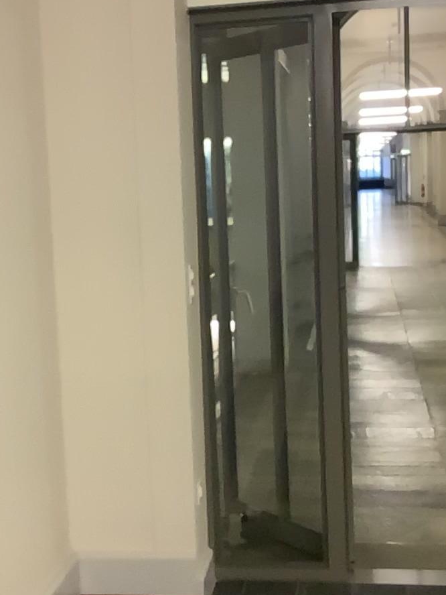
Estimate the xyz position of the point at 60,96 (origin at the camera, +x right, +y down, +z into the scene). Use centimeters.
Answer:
(-56, -70, 371)

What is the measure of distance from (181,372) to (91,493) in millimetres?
568

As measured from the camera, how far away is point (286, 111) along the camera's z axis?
3984 mm

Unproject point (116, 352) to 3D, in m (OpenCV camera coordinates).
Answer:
(-0.38, 0.20, 3.80)

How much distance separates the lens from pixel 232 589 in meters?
3.98

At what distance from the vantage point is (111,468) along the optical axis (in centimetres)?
386

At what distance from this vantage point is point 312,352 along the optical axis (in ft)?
13.2

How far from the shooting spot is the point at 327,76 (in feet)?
13.0

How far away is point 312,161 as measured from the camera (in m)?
3.93

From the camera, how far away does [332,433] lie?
4.08m

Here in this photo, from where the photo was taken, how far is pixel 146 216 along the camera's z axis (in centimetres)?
374

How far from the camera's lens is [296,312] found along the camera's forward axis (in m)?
4.04

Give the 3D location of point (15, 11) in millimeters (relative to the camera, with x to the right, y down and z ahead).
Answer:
(-698, -965, 3580)
